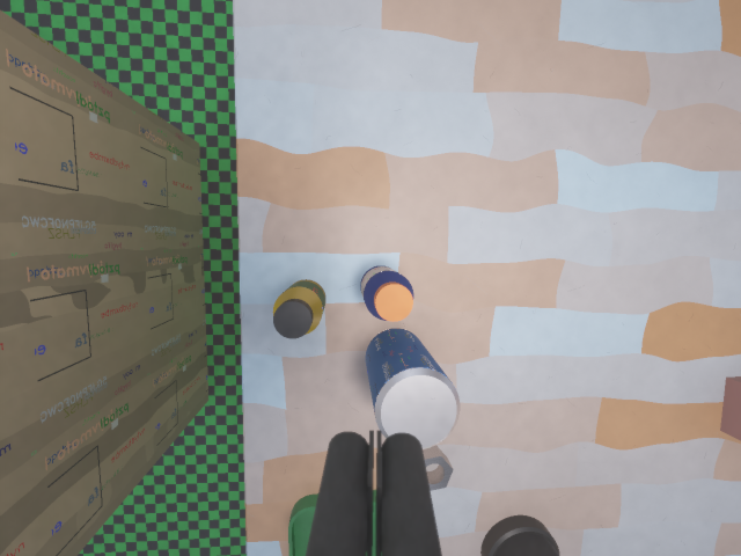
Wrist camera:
Prompt: Is 10 centimetres more than the distance from the fingertips to the bottle at 387,295? True or false?
Response: False

Prompt: Is 70 centimetres more than the distance from the fingertips to the nut? True or false?
Response: True

Prompt: Is 10 centimetres more than the distance from the fingertips to the bottle at 298,308? True or false?
Response: False

Prompt: Is 9 centimetres more than the distance from the fingertips to the can? True or false?
Response: False

Prompt: Is 90 centimetres more than the distance from the fingertips to the point at 507,497? True or false?
Response: True

